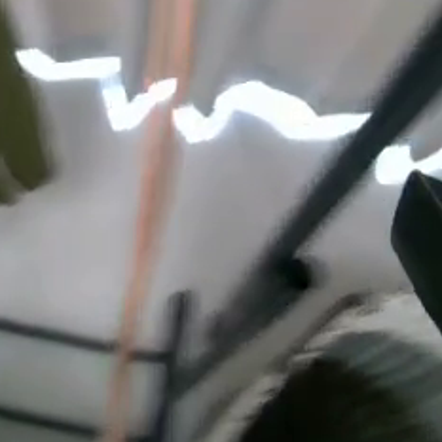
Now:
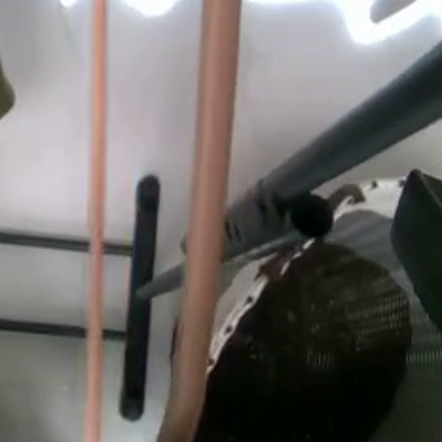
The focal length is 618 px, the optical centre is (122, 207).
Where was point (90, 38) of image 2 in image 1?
[140, 160]
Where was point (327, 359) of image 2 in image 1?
out of view
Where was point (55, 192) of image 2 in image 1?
[92, 295]
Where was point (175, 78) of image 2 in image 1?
[215, 202]
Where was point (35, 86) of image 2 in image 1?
[85, 196]
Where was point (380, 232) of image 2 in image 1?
[401, 358]
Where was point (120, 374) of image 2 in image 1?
out of view
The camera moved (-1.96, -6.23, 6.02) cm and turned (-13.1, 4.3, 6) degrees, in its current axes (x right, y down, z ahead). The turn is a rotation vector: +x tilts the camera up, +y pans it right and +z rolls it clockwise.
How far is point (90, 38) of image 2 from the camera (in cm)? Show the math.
Match in image 1: (140, 160)
Lens distortion: small
Corrected for the turn = (140, 160) rotated by (13.1, -4.3, -6) degrees = (80, 14)
Disparity in y = 14 − 38 = -24 px
Pixels from centre = 14 − 207 = -193 px
Depth = (focal length × move down − pixels from centre × move ahead) ÷ disparity = (618 × (-6.23) − (-193) × 6.02) ÷ (-24) = (-3850.14 − (-1161.86)) ÷ (-24) = -2688.28 ÷ (-24) = 112.0 cm
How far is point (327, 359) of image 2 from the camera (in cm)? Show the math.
Match in image 1: out of view, so can't triangulate
Estimated depth ≈ 102.0 cm
